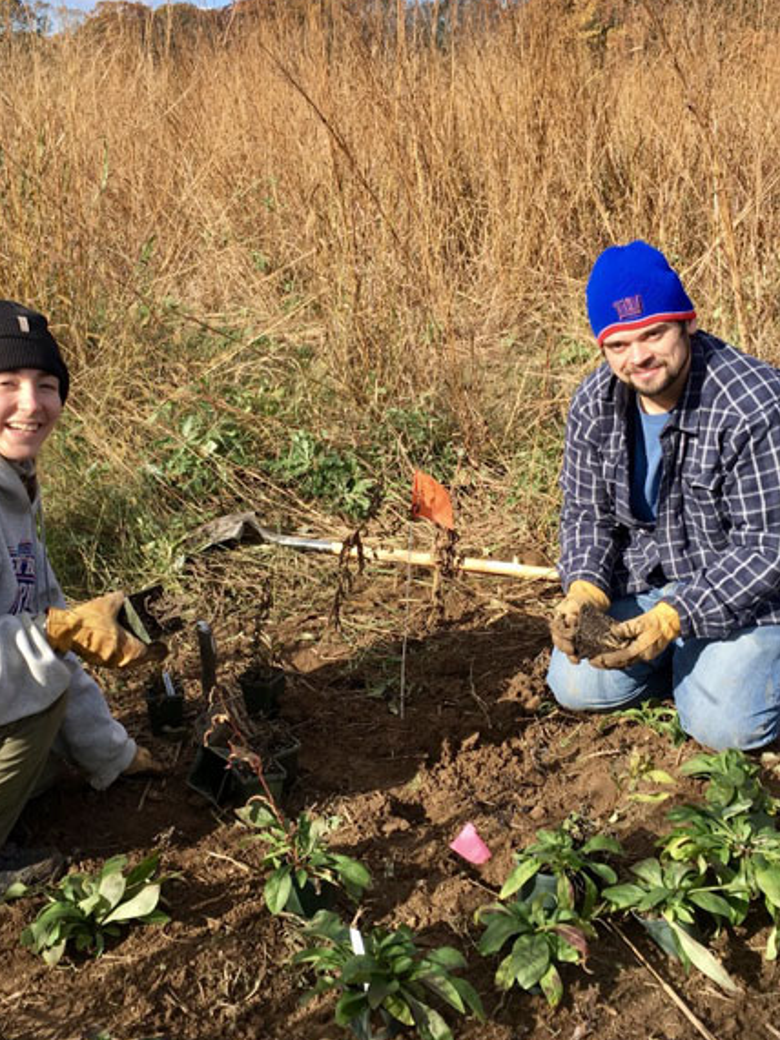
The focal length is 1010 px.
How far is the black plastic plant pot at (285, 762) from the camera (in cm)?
233.6
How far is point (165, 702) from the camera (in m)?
2.586
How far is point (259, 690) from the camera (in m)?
2.641
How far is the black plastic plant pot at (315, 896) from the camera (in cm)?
197.1
